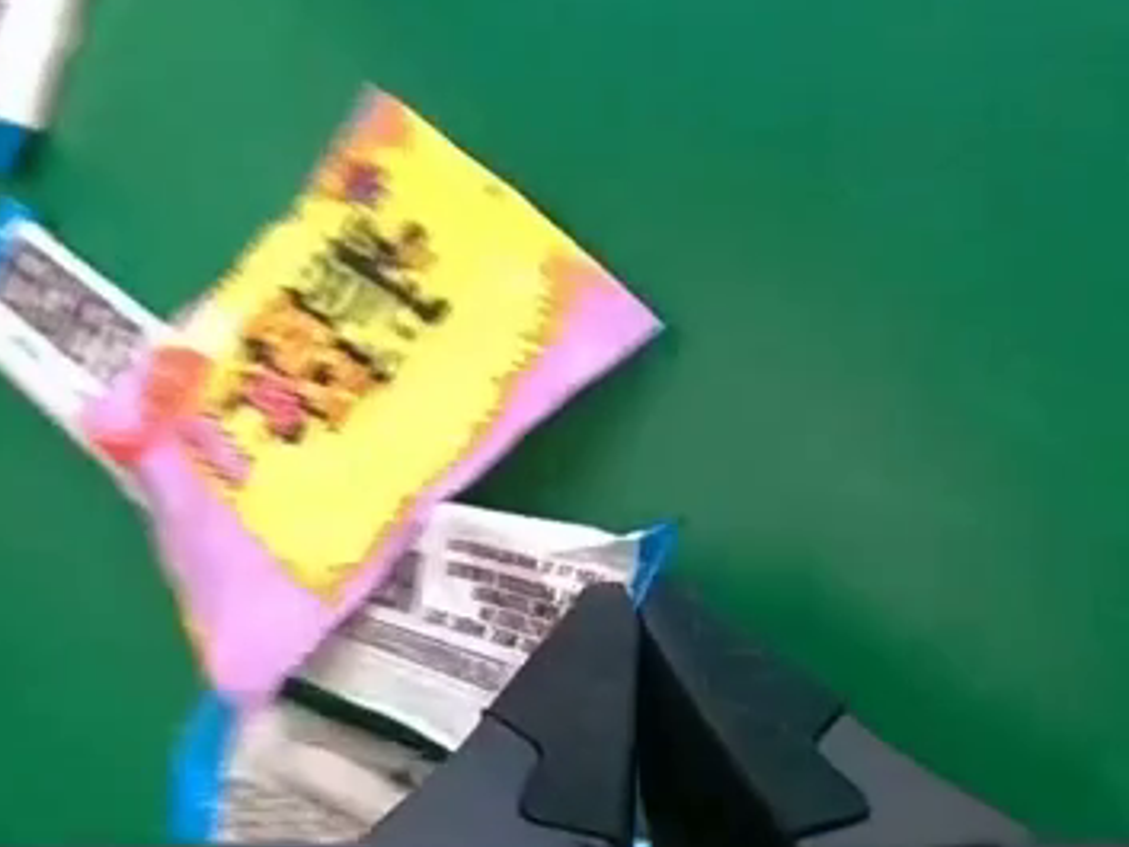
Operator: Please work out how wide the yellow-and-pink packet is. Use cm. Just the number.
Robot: 8.3
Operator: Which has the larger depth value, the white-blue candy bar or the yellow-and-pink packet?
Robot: yellow-and-pink packet
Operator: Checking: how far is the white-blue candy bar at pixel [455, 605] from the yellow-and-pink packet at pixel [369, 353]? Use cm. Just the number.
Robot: 4.4
